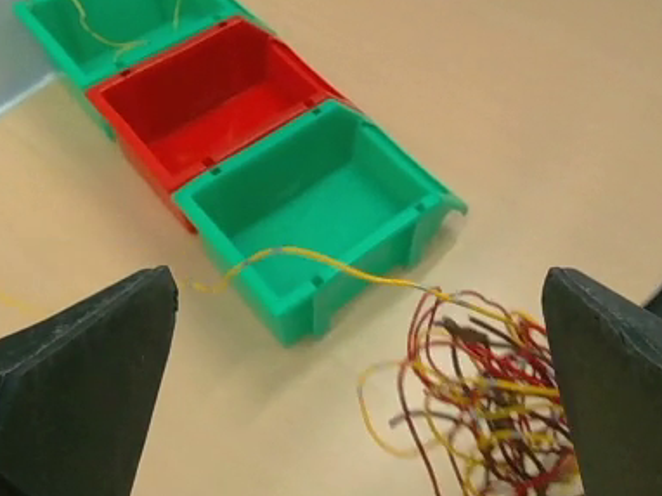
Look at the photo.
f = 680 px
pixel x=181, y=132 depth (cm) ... 58.4
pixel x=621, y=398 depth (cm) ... 10.4
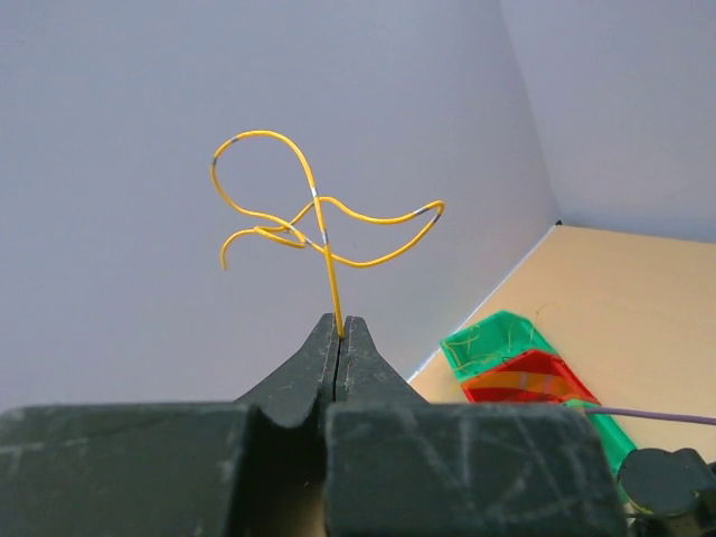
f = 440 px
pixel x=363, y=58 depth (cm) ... 70.7
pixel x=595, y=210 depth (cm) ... 101.6
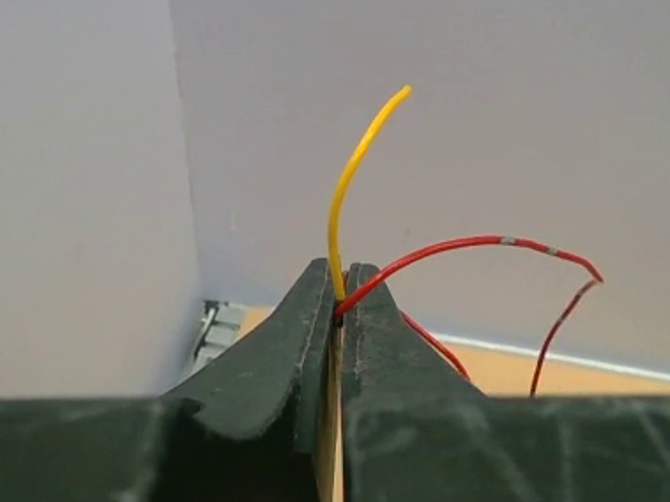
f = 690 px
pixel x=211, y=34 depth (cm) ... 54.5
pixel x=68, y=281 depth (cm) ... 46.2
